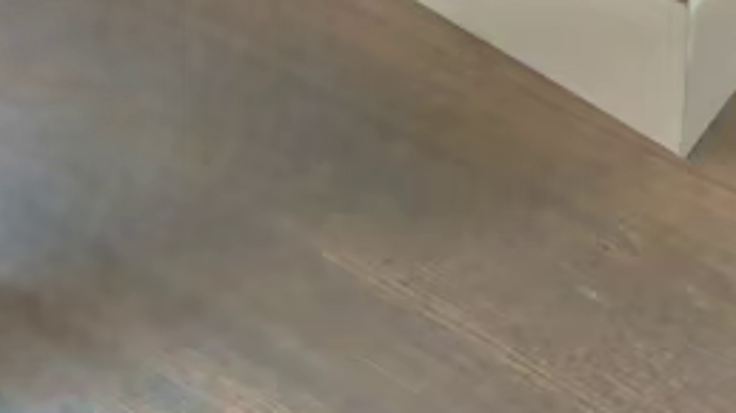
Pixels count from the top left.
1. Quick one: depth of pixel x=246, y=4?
Maybe 46.0 centimeters.
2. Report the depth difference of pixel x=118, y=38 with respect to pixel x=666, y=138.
The gap is 11.4 centimeters.
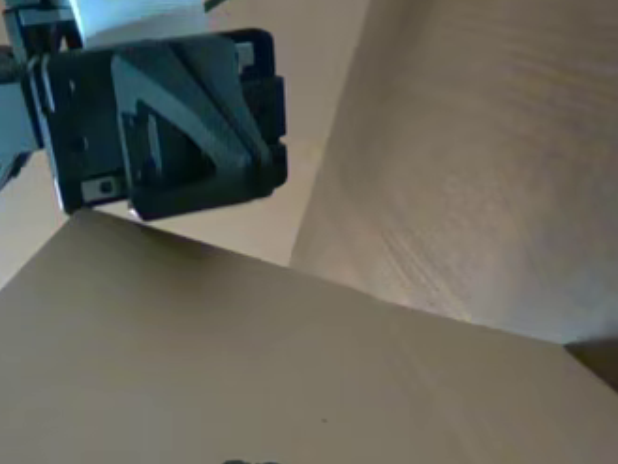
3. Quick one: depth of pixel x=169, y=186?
Maybe 22.5 centimeters.
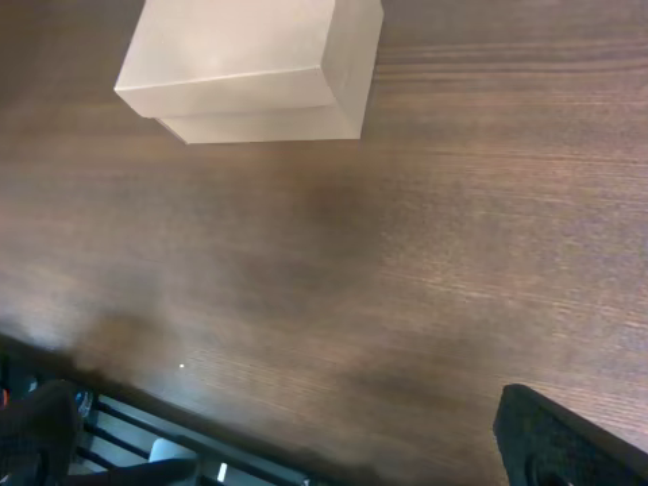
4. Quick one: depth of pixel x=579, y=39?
Maybe 34.3 centimeters.
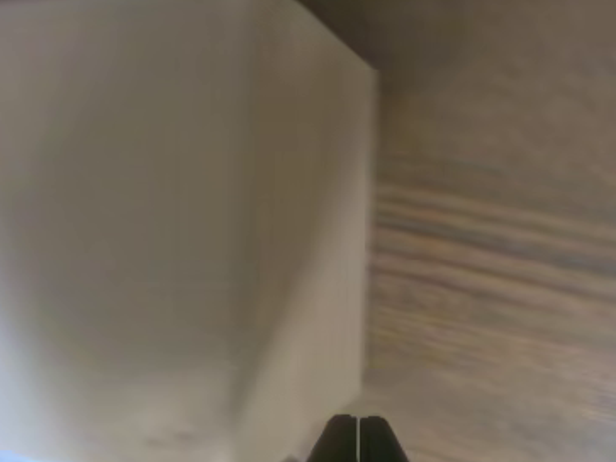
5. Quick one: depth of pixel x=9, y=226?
Maybe 17.3 centimeters.
